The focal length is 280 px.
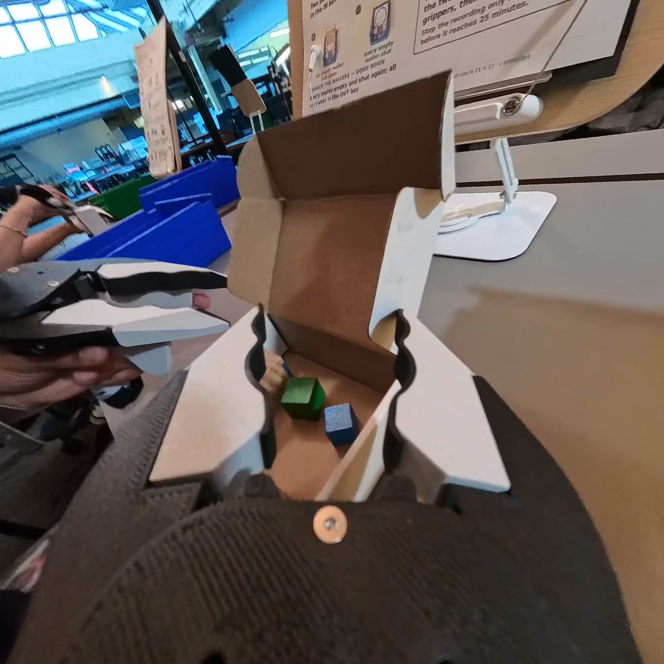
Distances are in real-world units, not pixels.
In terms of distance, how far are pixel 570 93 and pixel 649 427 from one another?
0.732 feet

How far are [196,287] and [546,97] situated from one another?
0.296 meters

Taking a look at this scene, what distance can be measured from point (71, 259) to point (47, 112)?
22.020 feet

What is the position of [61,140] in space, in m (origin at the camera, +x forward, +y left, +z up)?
(4.748, 4.619, 3.257)

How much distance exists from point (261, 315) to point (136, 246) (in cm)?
42.4

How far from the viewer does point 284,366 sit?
0.229m

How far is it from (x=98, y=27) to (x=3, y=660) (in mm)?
7733

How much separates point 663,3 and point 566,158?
12.94 inches

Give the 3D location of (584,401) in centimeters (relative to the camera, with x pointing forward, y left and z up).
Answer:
(18.0, -16.3, -4.5)

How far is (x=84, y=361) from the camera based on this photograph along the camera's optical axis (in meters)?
0.178

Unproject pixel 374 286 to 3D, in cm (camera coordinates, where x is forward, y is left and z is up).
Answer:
(18.9, -2.9, 3.1)

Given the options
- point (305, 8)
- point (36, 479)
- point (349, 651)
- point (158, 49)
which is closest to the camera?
point (349, 651)

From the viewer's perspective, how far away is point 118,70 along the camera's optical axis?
487.2 centimetres

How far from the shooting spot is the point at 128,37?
4794 millimetres

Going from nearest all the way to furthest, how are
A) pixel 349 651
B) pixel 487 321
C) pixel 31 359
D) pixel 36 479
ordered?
pixel 349 651 → pixel 31 359 → pixel 487 321 → pixel 36 479

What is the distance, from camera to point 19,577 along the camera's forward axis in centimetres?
28.2

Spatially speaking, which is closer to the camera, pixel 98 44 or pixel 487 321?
pixel 487 321

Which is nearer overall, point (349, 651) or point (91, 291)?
point (349, 651)

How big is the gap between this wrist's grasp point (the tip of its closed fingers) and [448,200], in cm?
37.9

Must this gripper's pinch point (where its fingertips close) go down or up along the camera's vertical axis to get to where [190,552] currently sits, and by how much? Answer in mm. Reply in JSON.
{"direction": "down", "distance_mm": 51}

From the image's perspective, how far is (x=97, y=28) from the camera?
4589 millimetres

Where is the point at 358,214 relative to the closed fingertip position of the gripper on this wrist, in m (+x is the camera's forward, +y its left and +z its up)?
(0.040, -0.019, 0.067)

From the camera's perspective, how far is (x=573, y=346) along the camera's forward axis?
8.20 inches

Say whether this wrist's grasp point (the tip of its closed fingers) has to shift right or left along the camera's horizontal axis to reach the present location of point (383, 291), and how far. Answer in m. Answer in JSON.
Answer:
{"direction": "right", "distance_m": 0.026}

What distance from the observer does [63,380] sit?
0.209 meters

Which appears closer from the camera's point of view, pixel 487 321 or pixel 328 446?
pixel 328 446

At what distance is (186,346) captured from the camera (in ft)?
1.190
